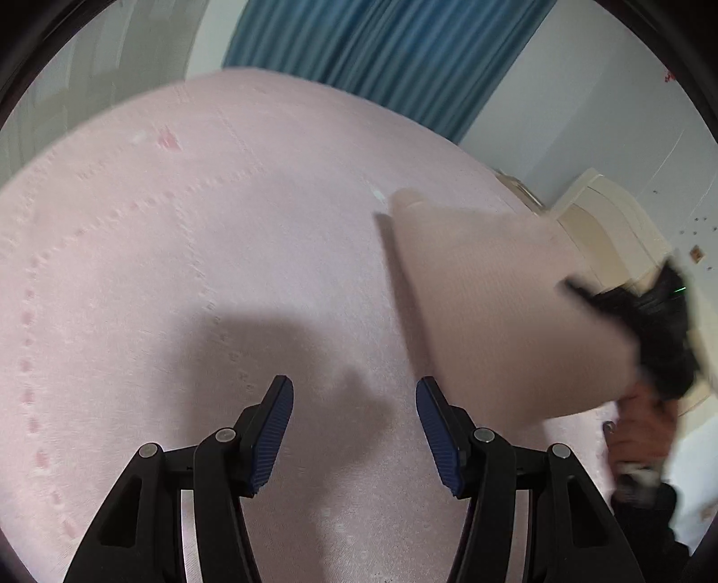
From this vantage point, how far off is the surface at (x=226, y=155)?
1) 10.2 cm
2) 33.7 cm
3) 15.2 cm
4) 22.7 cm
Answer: 2) 33.7 cm
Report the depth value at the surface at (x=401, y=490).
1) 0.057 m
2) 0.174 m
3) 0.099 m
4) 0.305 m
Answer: 2) 0.174 m
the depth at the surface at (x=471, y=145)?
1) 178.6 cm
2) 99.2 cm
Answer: 1) 178.6 cm
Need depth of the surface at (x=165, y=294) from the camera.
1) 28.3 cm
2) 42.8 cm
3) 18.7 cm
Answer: 3) 18.7 cm
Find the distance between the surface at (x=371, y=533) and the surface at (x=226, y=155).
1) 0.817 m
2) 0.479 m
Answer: 2) 0.479 m
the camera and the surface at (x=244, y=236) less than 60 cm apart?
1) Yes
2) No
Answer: 1) Yes
